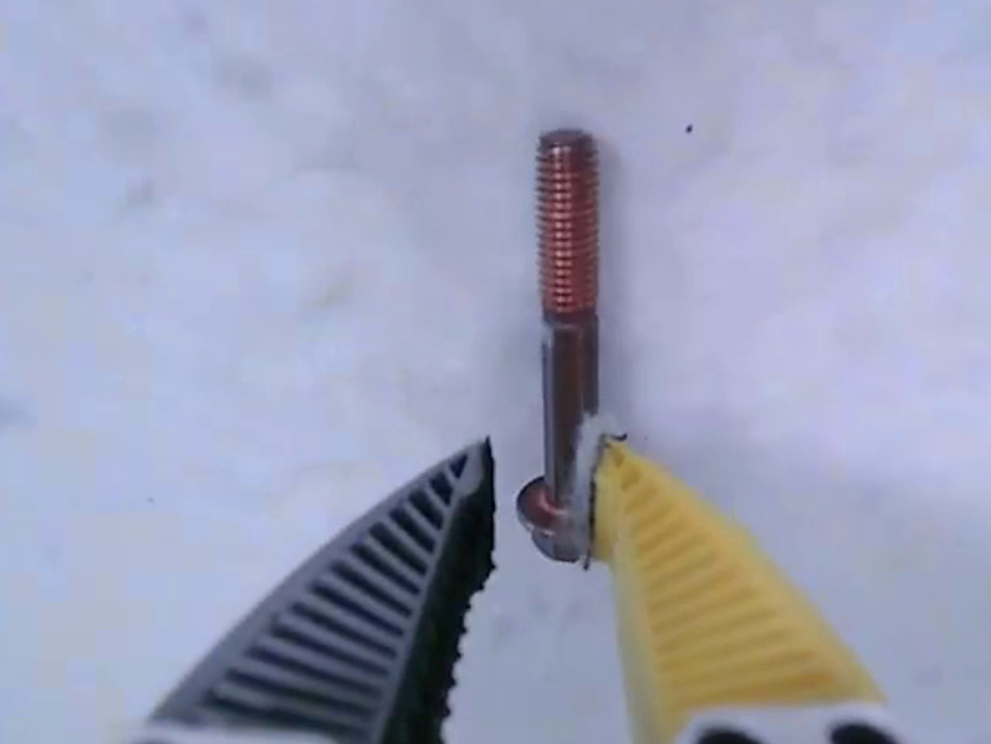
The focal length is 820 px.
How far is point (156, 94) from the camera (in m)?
0.135
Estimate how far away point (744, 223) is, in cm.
12.8
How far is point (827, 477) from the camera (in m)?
0.145
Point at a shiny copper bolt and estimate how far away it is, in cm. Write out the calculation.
Location: (551, 511)
Opposite edges: (552, 556), (575, 131)
Apparent size = √((575 - 552)² + (556 - 131)²) = 426 px
Actual size ≈ 7.3 cm
Distance = focal length × actual size / apparent size = 820 × 7.3 / 426 = 14.1 cm
